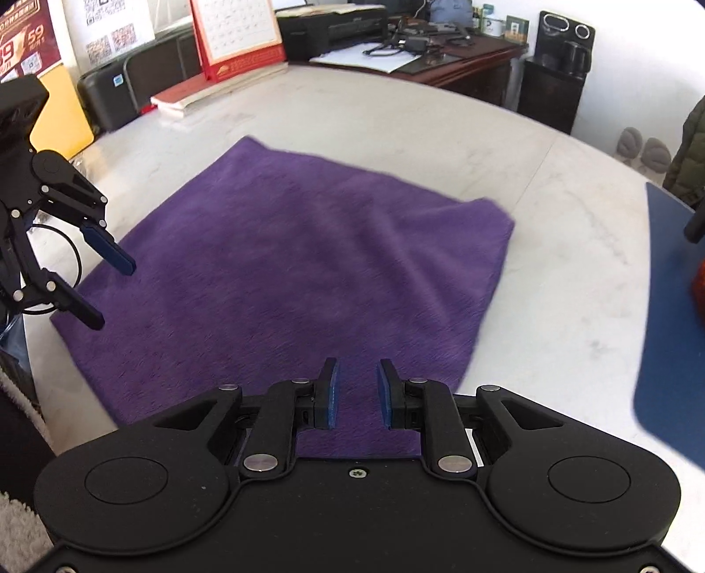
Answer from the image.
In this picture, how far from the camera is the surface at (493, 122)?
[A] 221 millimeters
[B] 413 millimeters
B
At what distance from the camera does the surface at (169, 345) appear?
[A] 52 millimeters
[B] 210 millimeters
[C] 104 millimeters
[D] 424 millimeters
B
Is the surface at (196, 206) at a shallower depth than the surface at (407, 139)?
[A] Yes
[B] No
A
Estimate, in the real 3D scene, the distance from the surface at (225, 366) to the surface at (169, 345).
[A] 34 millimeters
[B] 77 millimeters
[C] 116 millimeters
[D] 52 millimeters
D
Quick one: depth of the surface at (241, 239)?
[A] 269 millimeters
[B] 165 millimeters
A
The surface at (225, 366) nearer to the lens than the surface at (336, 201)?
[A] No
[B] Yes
B
